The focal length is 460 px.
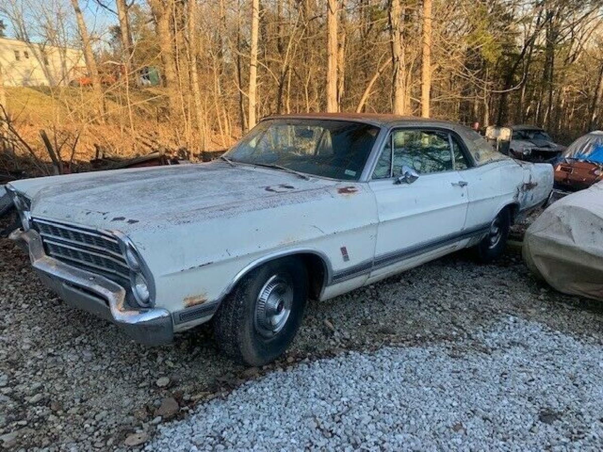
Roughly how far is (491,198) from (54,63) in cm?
992

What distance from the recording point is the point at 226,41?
47.7ft

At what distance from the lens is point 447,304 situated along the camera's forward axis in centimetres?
417

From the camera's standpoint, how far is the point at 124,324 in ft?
7.61

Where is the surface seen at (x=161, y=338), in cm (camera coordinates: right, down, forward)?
(-74, 59, 240)

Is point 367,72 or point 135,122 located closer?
point 135,122

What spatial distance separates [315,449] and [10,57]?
690 inches

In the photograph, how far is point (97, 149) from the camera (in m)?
9.25

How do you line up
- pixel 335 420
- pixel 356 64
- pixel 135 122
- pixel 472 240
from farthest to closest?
pixel 356 64, pixel 135 122, pixel 472 240, pixel 335 420

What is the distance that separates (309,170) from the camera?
365cm

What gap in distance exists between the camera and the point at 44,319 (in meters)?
3.47

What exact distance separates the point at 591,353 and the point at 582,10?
2479cm

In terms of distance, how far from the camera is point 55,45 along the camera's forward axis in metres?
10.3

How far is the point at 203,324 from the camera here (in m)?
3.46

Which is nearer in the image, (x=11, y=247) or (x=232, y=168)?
(x=232, y=168)

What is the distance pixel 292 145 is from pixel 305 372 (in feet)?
6.39

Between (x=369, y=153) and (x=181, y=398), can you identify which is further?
(x=369, y=153)

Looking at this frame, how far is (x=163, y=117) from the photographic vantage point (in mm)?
14047

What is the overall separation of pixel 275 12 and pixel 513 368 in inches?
601

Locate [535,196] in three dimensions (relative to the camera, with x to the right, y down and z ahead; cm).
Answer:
(296, -37, 576)

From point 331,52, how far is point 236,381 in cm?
820

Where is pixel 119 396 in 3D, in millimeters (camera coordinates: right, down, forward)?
(-1067, 1002, 2674)

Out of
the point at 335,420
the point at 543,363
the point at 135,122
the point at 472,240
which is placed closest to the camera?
the point at 335,420
